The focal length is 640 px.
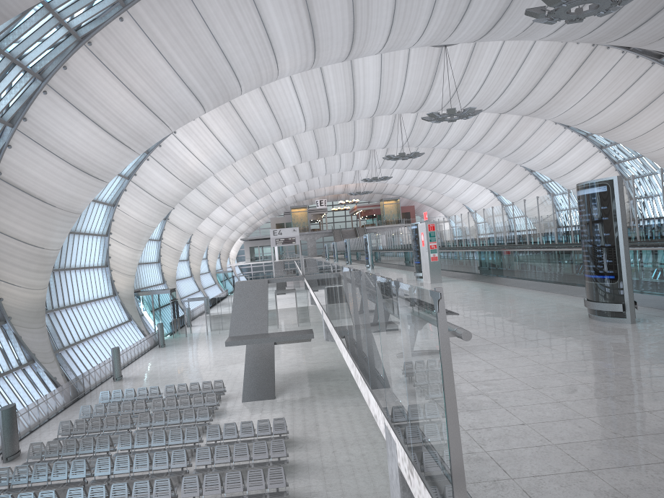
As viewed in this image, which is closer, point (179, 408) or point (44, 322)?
point (179, 408)

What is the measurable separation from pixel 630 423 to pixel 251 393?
25238 millimetres

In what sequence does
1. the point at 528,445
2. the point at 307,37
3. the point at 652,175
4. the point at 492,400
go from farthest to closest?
1. the point at 307,37
2. the point at 652,175
3. the point at 492,400
4. the point at 528,445

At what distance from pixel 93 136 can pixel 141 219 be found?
19697 millimetres

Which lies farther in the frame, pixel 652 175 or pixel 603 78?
pixel 603 78

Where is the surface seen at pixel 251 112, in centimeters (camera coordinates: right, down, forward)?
(-569, -966, 4500)

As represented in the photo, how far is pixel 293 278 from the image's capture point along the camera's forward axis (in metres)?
32.9

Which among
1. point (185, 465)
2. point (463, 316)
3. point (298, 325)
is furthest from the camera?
point (298, 325)

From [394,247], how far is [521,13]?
646 inches

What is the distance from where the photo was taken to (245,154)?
50419 millimetres

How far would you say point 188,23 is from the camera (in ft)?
85.6

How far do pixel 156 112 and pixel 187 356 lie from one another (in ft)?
61.0

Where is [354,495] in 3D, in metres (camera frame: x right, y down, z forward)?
(0.57, 6.23, 16.26)

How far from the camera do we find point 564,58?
44992mm

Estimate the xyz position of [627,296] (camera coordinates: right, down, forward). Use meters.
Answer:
(3.74, 0.61, 8.17)

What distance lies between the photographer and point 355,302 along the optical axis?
6365 mm

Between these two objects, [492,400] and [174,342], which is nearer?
[492,400]

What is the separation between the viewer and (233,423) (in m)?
20.9

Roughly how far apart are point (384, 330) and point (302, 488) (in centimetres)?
1390

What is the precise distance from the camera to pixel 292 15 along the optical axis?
27839 mm

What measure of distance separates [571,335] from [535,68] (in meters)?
42.2

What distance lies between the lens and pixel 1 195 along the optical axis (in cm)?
2724

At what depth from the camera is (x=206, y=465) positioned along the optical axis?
61.6 ft
